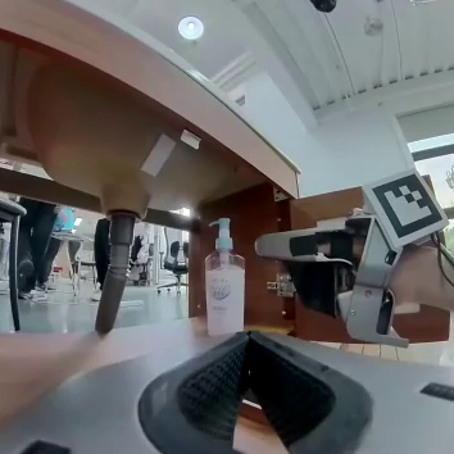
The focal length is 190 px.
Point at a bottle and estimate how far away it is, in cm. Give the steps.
Location: (225, 293)
Opposite edges: (205, 277), (244, 277)
Size in pixels = 244 - 205 = 39 px
Actual size ~ 6.0 cm
Distance from the camera = focal length * actual size / size in pixels = 190 * 6.0 / 39 = 29.2 cm
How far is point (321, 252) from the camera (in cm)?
17.8
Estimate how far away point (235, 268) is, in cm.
30.3
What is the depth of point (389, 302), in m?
0.155
